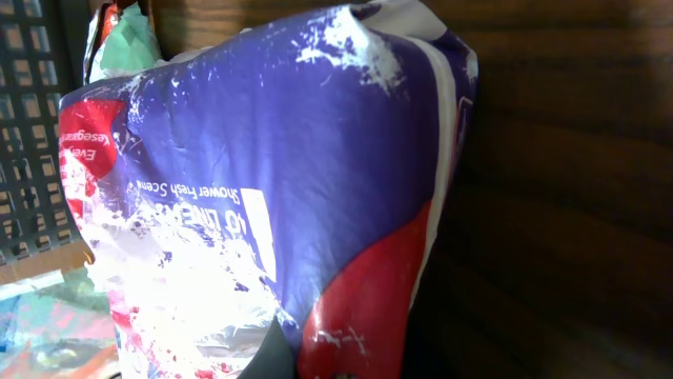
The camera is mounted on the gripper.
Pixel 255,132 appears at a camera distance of 7.1 centimetres.
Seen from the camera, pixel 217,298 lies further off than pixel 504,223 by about 2.5 centimetres.
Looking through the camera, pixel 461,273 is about 8.3 centimetres away.
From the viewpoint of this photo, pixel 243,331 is 9.5 centimetres away.
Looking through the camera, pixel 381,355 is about 5.8 centimetres away.
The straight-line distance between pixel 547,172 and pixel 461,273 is 3.2 centimetres.
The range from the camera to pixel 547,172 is 6.4 centimetres.
